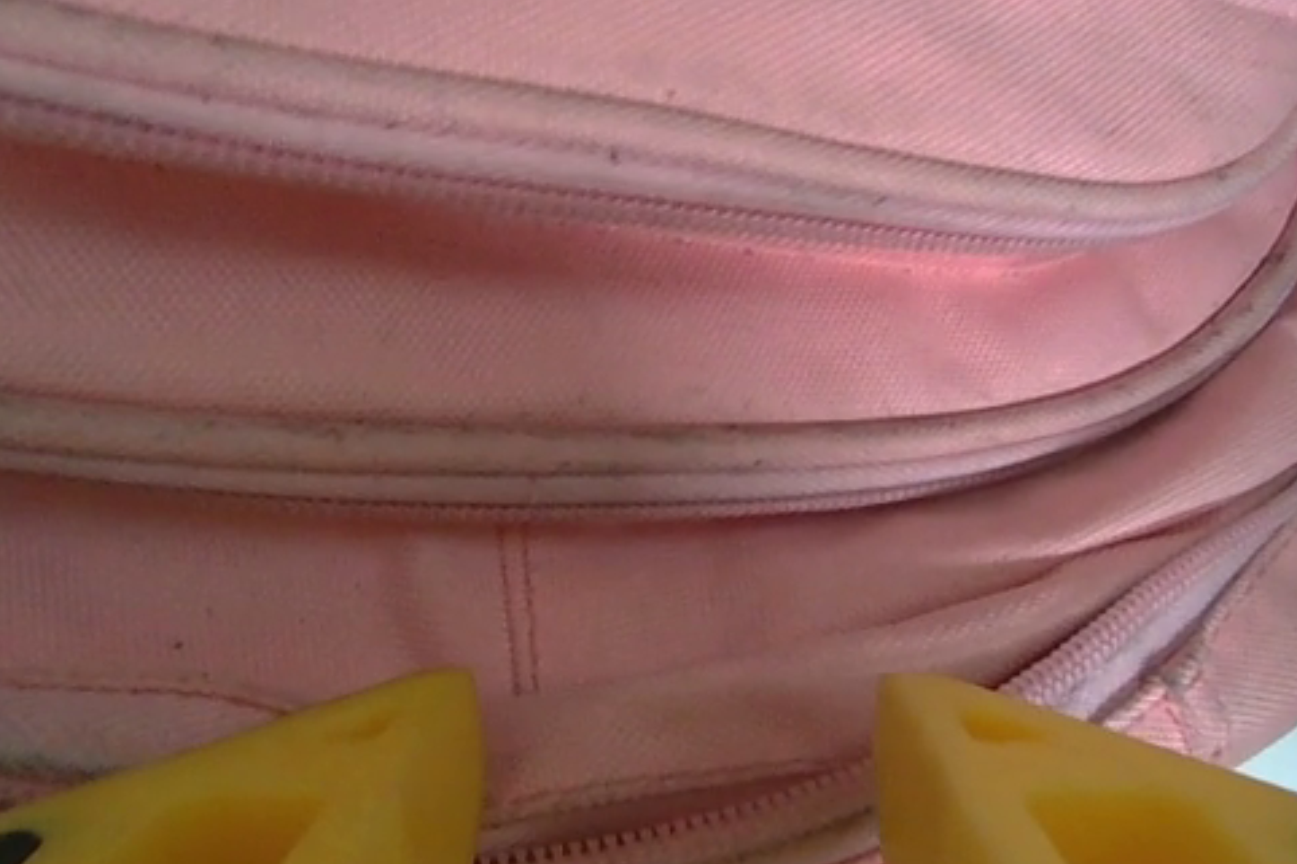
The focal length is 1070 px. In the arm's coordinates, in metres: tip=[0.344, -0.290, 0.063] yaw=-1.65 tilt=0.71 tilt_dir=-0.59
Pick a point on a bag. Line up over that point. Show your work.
Bag: pixel (684, 208)
Spot straight below the gripper: (618, 693)
Offset right in the picture ≈ 0.002 m
Offset up in the picture ≈ 0.047 m
Picture right, in the arm's axes = (cos(yaw), sin(yaw)) = (cos(-1.65), sin(-1.65)) = (-0.079, -0.997)
Picture up, in the arm's axes = (-sin(yaw), cos(yaw)) = (0.997, -0.079)
Move = offset right * picture right + offset up * picture up = 0.002 * (-0.079, -0.997) + 0.047 * (0.997, -0.079) = (0.047, -0.006) m
Target = tip + move = (0.344, -0.290) + (0.047, -0.006) = (0.391, -0.296) m
Length of the move = sqrt(0.047^2 + (-0.006)^2) = 0.047 m
Lined up before moving (within 0.02 m)? 0.047 >= 0.02, so no
